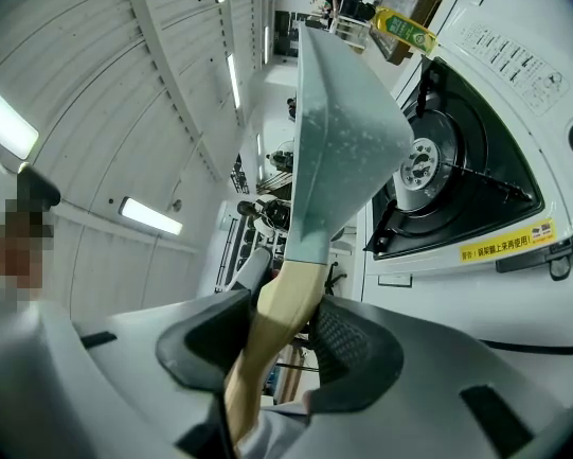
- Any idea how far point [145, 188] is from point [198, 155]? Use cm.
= 150
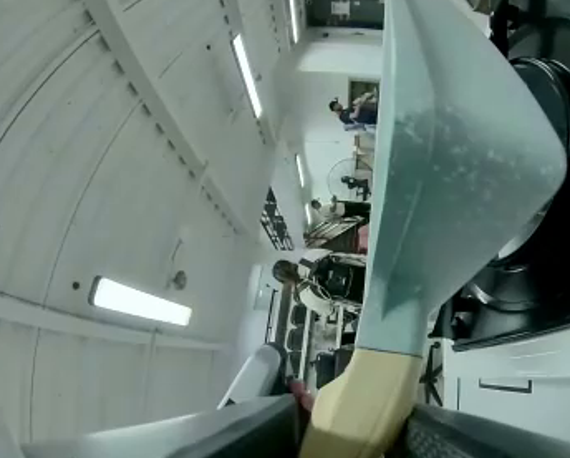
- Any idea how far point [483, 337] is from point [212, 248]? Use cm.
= 388
